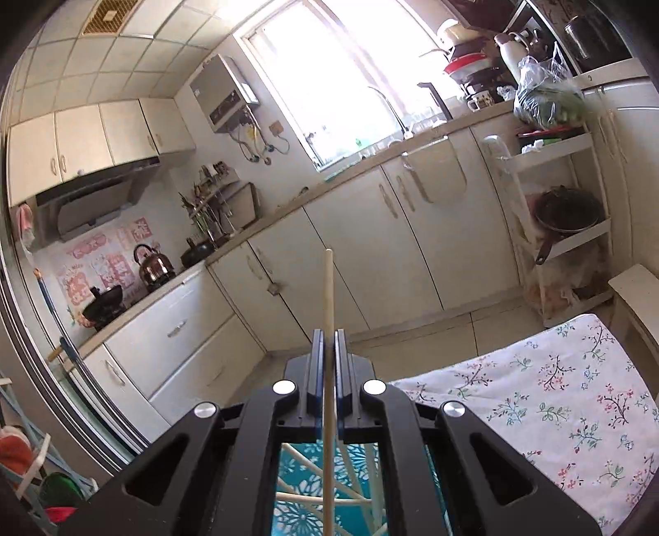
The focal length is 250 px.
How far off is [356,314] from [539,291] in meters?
0.822

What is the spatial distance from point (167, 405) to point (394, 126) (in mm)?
1887

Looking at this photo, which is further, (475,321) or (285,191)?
(285,191)

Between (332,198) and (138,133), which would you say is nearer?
(332,198)

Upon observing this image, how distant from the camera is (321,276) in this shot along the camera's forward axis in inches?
45.82

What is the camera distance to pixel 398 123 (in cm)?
110.6

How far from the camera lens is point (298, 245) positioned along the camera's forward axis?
1.130 m

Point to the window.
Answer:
(350, 83)

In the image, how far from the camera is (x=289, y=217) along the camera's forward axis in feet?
3.548

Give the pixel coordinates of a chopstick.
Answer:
[328,330]

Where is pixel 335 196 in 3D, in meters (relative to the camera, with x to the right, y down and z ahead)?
(0.022, -0.315, 0.971)

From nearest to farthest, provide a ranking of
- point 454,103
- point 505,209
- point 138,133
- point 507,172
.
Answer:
1. point 507,172
2. point 505,209
3. point 454,103
4. point 138,133

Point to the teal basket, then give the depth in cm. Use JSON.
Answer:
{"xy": [312, 486], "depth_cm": 24.8}

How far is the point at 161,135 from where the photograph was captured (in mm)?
1369

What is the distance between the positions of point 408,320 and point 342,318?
12.72 inches

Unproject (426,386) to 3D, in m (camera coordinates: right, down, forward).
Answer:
(0.141, 0.160, 0.326)

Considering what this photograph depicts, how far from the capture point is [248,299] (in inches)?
54.75

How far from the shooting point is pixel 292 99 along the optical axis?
4.463 ft

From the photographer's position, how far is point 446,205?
2.738 ft

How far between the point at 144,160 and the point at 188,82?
0.916m
